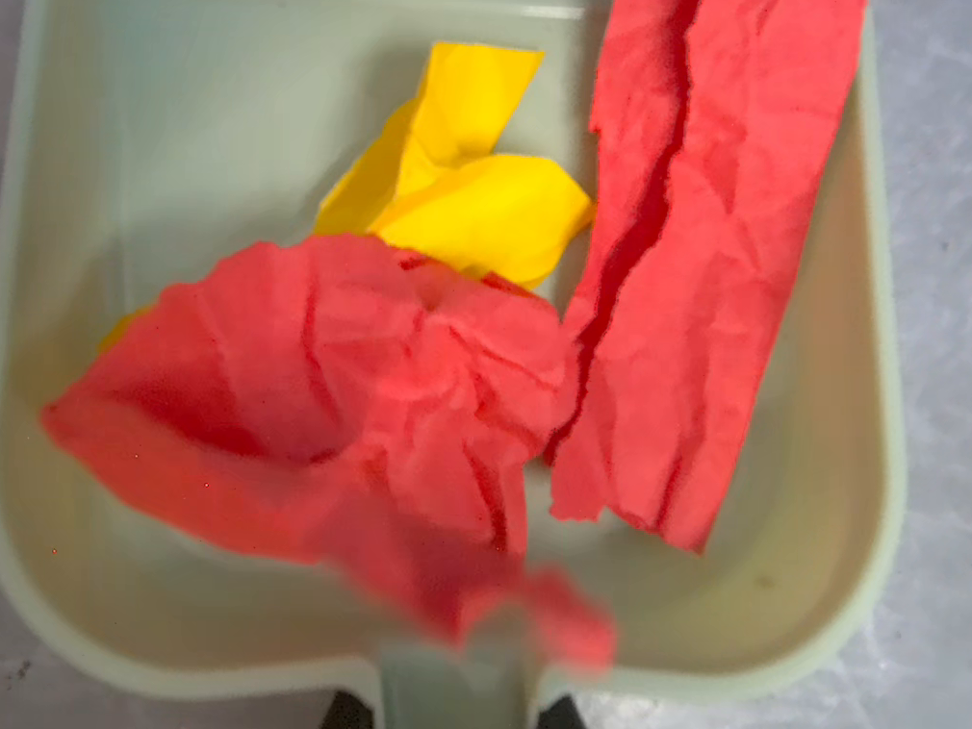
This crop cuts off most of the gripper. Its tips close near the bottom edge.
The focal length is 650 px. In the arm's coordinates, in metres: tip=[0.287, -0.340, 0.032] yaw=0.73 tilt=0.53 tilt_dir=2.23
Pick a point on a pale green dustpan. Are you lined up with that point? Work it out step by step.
Pale green dustpan: at (201, 160)
Going straight down, the gripper lands at: (446, 698)
Gap right in the image ≈ -0.040 m
Gap up in the image ≈ 0.078 m
Image right, in the arm's axes = (cos(yaw), sin(yaw)) = (cos(0.73), sin(0.73)) = (0.745, 0.667)
Image up, in the arm's axes = (-sin(yaw), cos(yaw)) = (-0.667, 0.745)
Move = gap right × image right + gap up × image up = -0.040 × (0.745, 0.667) + 0.078 × (-0.667, 0.745) = (-0.082, 0.031) m
New position = tip + move = (0.287, -0.340) + (-0.082, 0.031) = (0.205, -0.309) m
Distance to move = √((-0.082)² + 0.031²) = 0.088 m
Lined up (within 0.02 m)? 0.088 ≥ 0.02, so no
